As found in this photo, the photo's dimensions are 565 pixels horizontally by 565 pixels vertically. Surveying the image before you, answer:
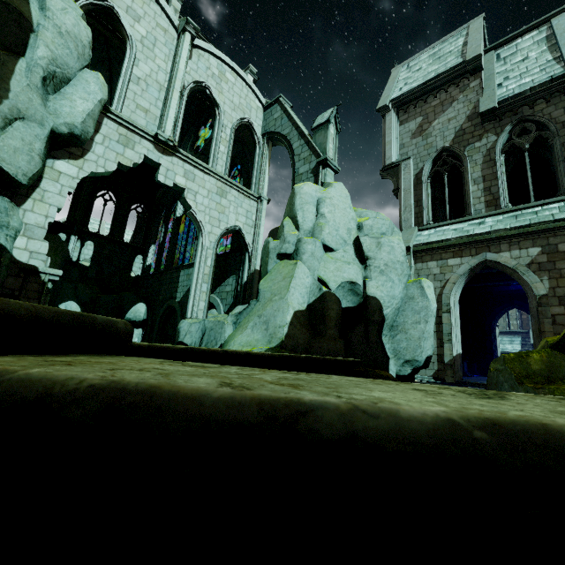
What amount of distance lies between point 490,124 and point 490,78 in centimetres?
343

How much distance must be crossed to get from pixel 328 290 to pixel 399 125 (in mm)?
13262

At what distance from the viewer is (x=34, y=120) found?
27.8ft

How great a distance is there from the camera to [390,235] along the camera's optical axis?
40.6 ft

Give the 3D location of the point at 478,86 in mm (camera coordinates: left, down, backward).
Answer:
(-10048, -10093, -14516)

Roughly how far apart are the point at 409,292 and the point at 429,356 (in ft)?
8.07

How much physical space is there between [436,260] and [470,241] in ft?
5.17

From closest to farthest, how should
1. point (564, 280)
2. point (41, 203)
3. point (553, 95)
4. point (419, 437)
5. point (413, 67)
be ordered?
point (419, 437) → point (41, 203) → point (564, 280) → point (553, 95) → point (413, 67)

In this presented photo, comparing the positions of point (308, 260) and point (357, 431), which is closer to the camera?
point (357, 431)

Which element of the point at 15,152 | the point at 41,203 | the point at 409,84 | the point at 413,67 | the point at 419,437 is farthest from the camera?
the point at 413,67

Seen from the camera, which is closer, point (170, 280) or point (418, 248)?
point (418, 248)

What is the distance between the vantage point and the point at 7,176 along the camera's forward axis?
8.07m

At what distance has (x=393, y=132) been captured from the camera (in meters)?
17.0

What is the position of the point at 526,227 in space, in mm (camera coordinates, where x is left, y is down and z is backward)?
(-9579, -2165, -11086)

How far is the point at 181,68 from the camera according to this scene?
42.4 ft

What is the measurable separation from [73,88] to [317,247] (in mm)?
9785

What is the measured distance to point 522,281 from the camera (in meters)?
11.0

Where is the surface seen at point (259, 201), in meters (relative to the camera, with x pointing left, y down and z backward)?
(1.28, -4.58, -16.03)

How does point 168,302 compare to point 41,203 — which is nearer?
point 41,203

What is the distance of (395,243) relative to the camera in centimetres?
1108

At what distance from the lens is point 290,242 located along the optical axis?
10914mm

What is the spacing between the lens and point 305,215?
1134cm

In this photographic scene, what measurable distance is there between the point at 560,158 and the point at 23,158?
1926cm
